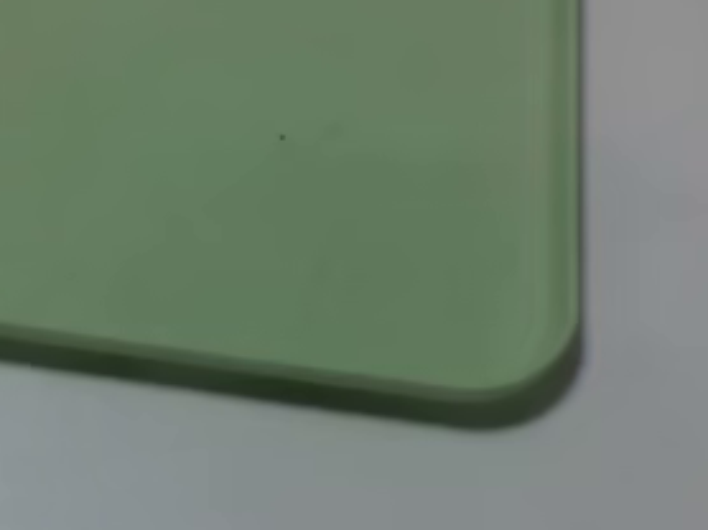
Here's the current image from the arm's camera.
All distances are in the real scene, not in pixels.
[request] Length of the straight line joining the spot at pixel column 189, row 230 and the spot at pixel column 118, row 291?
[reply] It's about 29 mm.
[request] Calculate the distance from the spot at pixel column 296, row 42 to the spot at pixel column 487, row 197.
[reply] Close to 77 mm.
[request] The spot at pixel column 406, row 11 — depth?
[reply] Somewhere near 489 mm.
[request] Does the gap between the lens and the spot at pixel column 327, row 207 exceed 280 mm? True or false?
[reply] True
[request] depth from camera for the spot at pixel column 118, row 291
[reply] Around 415 mm.
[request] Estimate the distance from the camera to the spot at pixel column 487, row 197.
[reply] The camera is 451 mm from the spot at pixel column 487, row 197.
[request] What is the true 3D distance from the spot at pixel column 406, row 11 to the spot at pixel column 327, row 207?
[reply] approx 81 mm
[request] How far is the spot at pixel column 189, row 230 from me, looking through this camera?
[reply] Depth: 430 mm.
